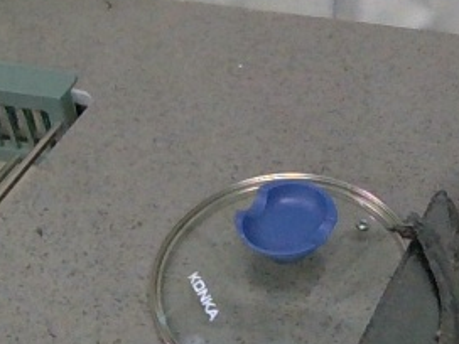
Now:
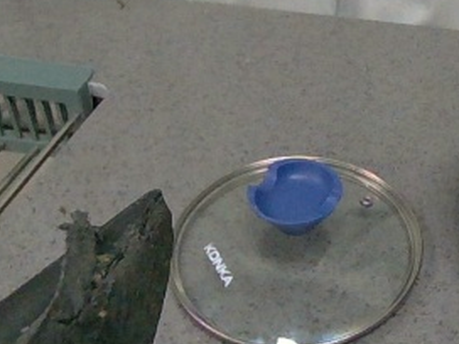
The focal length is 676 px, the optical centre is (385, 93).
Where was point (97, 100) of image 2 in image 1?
[80, 108]
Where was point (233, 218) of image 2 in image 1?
[221, 241]
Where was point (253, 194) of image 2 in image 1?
[241, 221]
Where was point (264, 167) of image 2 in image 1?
[254, 186]
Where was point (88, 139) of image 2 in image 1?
[69, 152]
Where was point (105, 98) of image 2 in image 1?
[89, 107]
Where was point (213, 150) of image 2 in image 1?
[201, 165]
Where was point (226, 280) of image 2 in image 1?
[212, 314]
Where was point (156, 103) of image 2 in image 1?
[142, 113]
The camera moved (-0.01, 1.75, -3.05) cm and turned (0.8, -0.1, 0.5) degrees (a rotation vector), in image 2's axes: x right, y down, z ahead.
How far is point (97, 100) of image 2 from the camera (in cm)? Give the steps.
In image 1: (80, 108)
Lens distortion: small
Without the rotation = (80, 108) rotated by (-0.8, 0.1, -0.5) degrees = (81, 120)
Shift in y = 120 − 100 = 20 px
Pixels from centre = 120 − 93 = 27 px
Depth = (focal length × move down − pixels from centre × move ahead) ÷ shift = (676 × 1.75 − 27 × (-3.05)) ÷ 20 = (1183 − (-82.35)) ÷ 20 = 1265.35 ÷ 20 = 63.3 cm
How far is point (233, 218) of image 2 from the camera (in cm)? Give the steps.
In image 1: (221, 241)
Lens distortion: small
Without the rotation = (221, 241) rotated by (-0.8, 0.1, -0.5) degrees = (223, 252)
Shift in y = 252 − 218 = 34 px
Pixels from centre = 252 − 93 = 159 px
Depth = (focal length × move down − pixels from centre × move ahead) ÷ shift = (676 × 1.75 − 159 × (-3.05)) ÷ 34 = (1183 − (-484.95)) ÷ 34 = 1667.95 ÷ 34 = 49.1 cm
